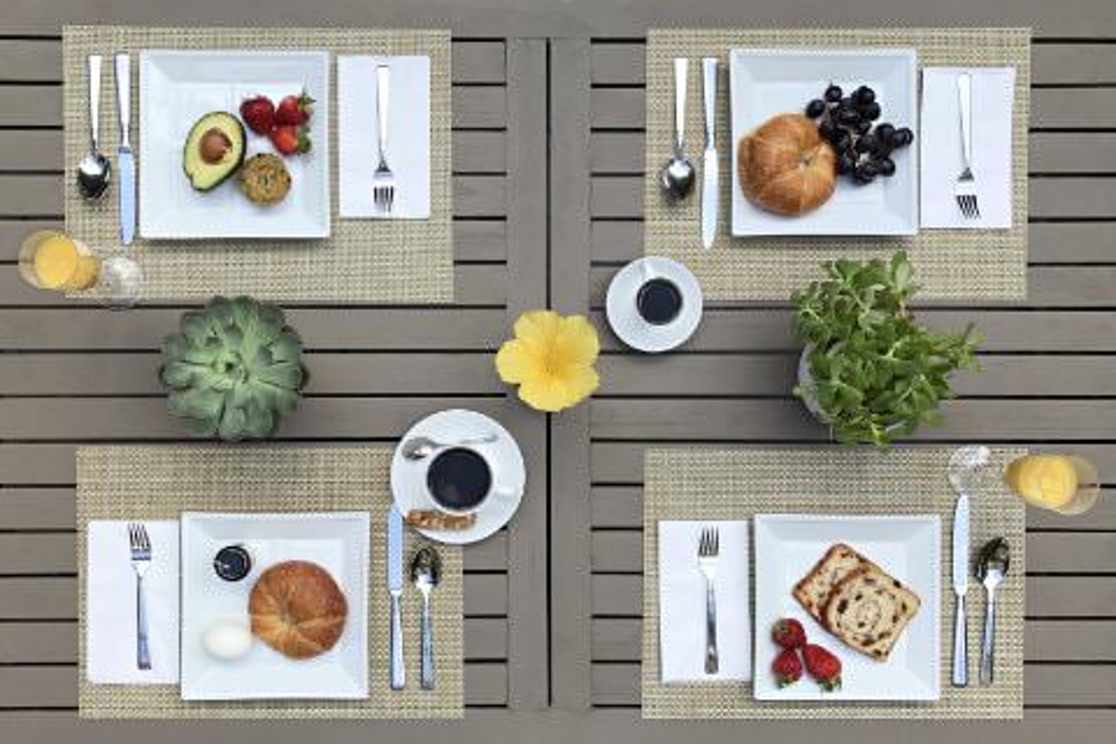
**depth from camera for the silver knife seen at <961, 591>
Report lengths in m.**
approx. 1.93 meters

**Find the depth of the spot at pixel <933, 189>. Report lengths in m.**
approx. 1.93 meters

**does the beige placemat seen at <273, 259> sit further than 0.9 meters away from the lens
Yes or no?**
yes

